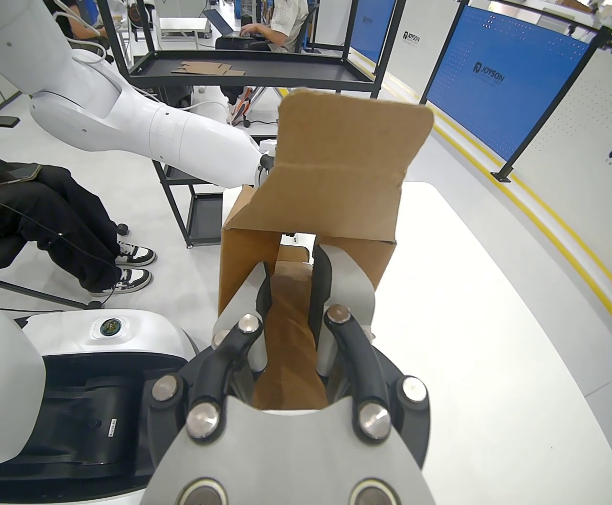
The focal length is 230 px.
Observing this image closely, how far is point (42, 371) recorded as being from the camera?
33.1 centimetres

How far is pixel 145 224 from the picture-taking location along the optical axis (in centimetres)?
115.9

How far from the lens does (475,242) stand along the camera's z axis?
0.537 metres

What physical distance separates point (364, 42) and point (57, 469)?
178.94 inches

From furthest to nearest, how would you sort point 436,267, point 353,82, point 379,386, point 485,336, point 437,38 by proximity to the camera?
point 437,38 > point 353,82 > point 436,267 > point 485,336 > point 379,386

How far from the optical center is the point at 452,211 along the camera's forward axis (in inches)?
23.78

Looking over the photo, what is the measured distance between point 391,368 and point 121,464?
770mm

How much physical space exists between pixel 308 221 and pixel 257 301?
41 mm

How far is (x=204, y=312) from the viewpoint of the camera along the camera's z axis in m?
0.898

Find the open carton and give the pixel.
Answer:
(334, 192)

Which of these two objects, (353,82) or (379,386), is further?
(353,82)

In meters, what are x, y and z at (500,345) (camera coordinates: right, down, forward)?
(0.371, 0.169, 0.386)

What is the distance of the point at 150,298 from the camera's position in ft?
3.007

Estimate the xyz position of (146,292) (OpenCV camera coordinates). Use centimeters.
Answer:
(-59.0, 17.1, 92.8)

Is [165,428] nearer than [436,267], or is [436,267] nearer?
[165,428]

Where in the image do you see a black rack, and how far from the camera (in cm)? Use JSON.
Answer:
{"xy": [249, 72], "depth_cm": 77.6}

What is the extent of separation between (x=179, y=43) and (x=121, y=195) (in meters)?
2.091

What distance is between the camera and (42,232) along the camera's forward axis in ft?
2.155

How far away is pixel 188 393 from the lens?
0.234 ft
